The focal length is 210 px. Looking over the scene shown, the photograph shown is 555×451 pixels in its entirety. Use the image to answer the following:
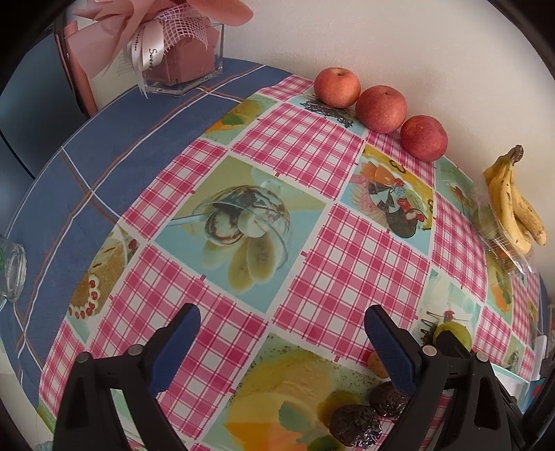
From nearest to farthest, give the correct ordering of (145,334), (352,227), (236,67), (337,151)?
1. (145,334)
2. (352,227)
3. (337,151)
4. (236,67)

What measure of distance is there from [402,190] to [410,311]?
0.452 ft

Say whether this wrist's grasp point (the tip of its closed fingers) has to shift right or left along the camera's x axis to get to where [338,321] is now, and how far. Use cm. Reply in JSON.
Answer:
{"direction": "right", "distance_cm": 4.6}

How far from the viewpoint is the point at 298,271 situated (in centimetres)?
17.0

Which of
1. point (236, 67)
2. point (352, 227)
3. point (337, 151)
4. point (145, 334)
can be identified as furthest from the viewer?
point (236, 67)

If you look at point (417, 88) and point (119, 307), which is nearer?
point (119, 307)

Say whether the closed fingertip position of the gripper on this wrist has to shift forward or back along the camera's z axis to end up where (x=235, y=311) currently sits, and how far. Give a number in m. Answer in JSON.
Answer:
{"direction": "forward", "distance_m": 0.021}

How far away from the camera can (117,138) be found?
204mm

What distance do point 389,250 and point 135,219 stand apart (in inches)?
9.63

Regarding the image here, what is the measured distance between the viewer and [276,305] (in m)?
0.158

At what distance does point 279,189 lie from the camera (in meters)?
0.195

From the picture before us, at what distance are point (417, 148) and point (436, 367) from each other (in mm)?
293

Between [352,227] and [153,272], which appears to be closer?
[153,272]

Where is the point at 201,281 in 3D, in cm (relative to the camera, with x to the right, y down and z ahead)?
(-6.2, 2.9, 15.6)

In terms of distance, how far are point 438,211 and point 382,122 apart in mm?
142

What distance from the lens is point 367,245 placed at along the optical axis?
185 mm

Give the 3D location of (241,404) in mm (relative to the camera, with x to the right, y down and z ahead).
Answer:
(-30, 119, 125)

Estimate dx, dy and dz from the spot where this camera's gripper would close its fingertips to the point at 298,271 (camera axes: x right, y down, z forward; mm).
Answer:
(14, -13, 39)

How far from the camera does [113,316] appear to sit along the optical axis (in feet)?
0.432

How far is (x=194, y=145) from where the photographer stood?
207 millimetres

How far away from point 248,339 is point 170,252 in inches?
3.73

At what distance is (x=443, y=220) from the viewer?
0.699 ft

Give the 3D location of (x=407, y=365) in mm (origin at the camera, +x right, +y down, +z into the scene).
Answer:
(49, 47, 63)

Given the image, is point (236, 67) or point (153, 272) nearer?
point (153, 272)

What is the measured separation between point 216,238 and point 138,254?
7.3cm

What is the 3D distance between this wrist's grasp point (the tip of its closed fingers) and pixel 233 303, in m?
0.044

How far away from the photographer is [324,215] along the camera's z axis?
0.190 meters
